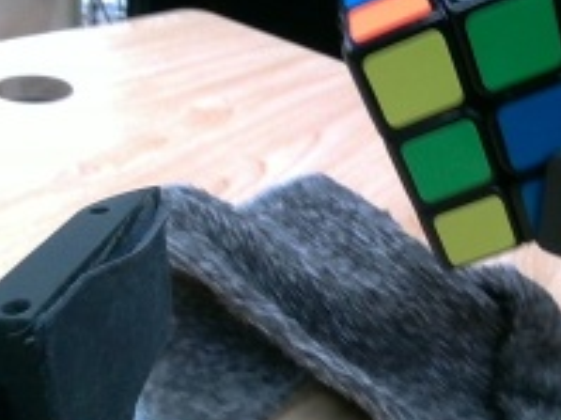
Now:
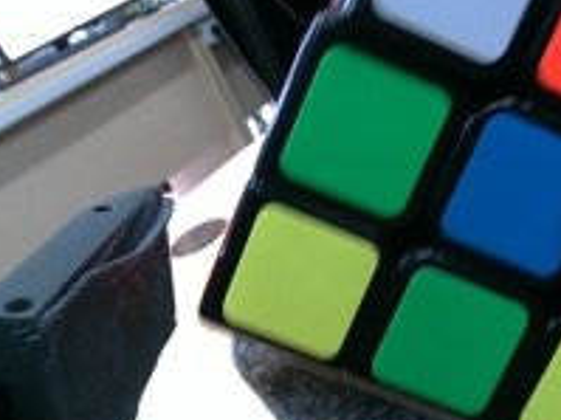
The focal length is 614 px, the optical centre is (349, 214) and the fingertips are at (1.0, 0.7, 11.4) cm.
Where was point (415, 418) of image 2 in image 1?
[248, 365]
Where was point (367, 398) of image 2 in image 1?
[210, 330]
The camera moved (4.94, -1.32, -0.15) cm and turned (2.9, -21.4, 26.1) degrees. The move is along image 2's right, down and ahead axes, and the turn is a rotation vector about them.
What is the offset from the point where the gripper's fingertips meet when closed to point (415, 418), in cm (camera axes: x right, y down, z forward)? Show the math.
Same point in image 1: (248, 365)
Lens distortion: small
With the camera's turn undone = (248, 365) rotated by (-2.9, 21.4, -26.1) degrees = (561, 380)
Parallax in x = 561 - 415 = 146 px
Pixels from centre = 561 - 349 = 212 px
Depth = (focal length * move right - pixels from centre * move ahead) / parallax = (614 * 4.94 - 212 * (-0.15)) / 146 = (3033.16 - (-31.8)) / 146 = 3064.96 / 146 = 21.0 cm
Right of the camera = (x - centre x) * depth / focal length = (415 - 349) * 21.0 / 614 = 2.3 cm
Down from the camera = (y - centre y) * depth / focal length = (418 - 214) * 21.0 / 614 = 7.0 cm
From the fingertips = (right, down, depth) - fingertips = (2.3, 7.0, 21.0) - (1.0, 0.7, 11.4) = (1.3, 6.3, 9.6) cm
Would the fingertips close on that exact spot? no
